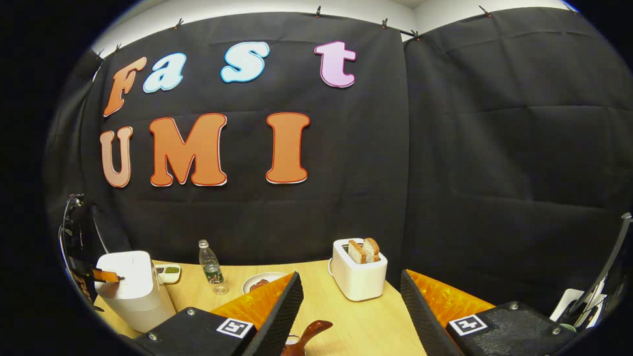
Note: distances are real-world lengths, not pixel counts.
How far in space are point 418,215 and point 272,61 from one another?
99.5 centimetres

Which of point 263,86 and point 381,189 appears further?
point 381,189

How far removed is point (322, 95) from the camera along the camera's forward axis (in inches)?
31.57

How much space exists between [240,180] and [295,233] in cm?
32.9

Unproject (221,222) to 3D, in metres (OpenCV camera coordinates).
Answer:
(-0.397, 0.202, 0.777)

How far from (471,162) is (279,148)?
73.5cm

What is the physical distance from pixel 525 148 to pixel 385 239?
2.516 feet

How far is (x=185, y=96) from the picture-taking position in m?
0.679

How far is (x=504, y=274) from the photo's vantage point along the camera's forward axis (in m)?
0.423

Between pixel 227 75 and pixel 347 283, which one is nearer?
pixel 347 283

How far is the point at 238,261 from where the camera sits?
805 mm

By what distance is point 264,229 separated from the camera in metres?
0.816

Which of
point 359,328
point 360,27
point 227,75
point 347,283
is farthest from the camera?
point 360,27

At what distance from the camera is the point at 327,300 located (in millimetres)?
535

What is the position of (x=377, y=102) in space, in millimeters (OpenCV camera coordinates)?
(265, -391, 855)

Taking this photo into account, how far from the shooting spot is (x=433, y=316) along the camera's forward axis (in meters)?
0.069

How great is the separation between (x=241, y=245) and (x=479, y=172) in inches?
39.06

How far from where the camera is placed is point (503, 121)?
0.481m

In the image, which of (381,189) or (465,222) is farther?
(381,189)

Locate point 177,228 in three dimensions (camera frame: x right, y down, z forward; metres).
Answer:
(-0.618, 0.239, 0.738)

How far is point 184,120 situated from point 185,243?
22.81 inches

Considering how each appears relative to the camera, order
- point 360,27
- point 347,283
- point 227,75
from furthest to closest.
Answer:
point 360,27 > point 227,75 > point 347,283

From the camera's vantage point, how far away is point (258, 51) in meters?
0.718
